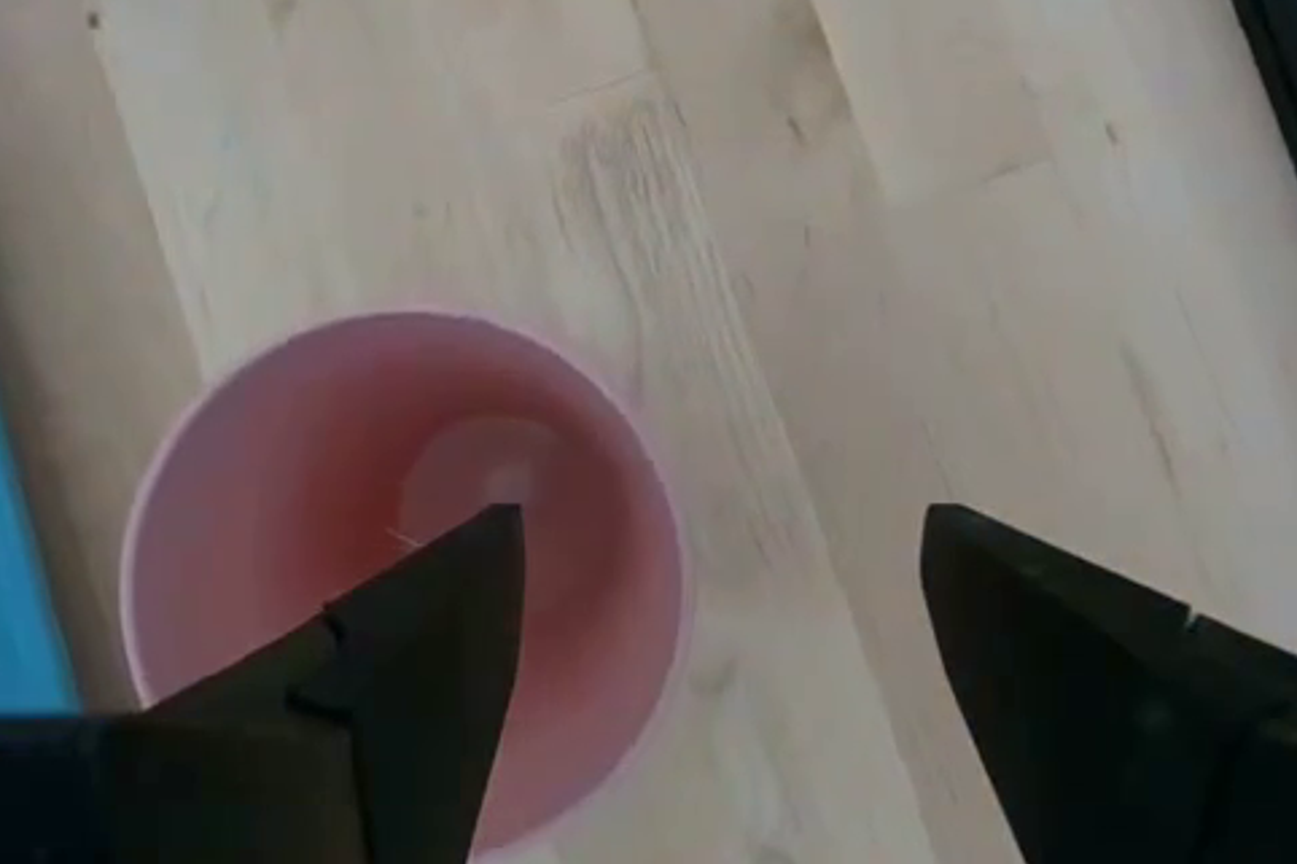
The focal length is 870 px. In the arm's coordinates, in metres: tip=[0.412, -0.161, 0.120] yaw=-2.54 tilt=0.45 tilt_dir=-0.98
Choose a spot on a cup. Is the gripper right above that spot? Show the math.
Cup: at (367, 520)
Going straight down, the gripper lands at: (673, 501)
Offset right in the image ≈ -0.073 m
Offset up in the image ≈ -0.004 m
Image right, in the arm's axes = (cos(yaw), sin(yaw)) = (cos(-2.54), sin(-2.54)) = (-0.824, -0.566)
Image up, in the arm's axes = (-sin(yaw), cos(yaw)) = (0.566, -0.824)
Move = offset right × image right + offset up × image up = -0.073 × (-0.824, -0.566) + (-0.004) × (0.566, -0.824) = (0.058, 0.045) m
New position = tip + move = (0.412, -0.161) + (0.058, 0.045) = (0.470, -0.116) m
Length of the move = √(0.058² + 0.045²) = 0.073 m
Lined up (within 0.02 m)? 0.073 ≥ 0.02, so no
